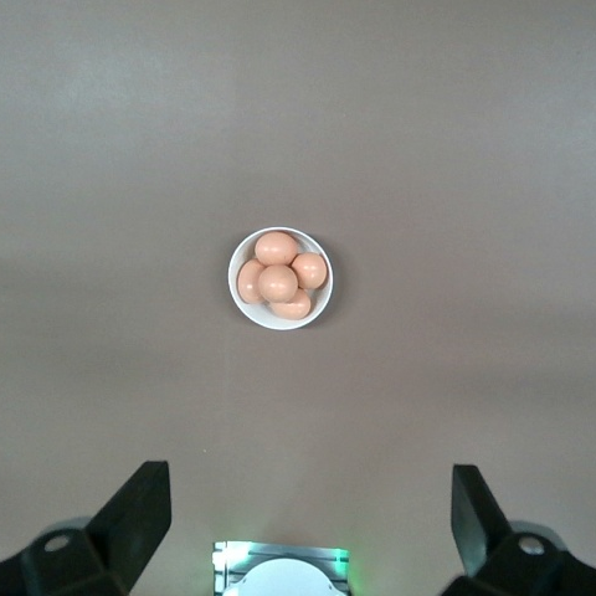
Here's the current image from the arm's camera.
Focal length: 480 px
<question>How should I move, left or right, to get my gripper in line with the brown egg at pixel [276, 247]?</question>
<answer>left</answer>
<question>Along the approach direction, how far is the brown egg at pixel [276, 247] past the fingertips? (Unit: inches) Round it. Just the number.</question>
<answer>15</answer>
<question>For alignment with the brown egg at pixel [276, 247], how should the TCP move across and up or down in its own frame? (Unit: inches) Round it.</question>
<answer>left 3 and up 3</answer>
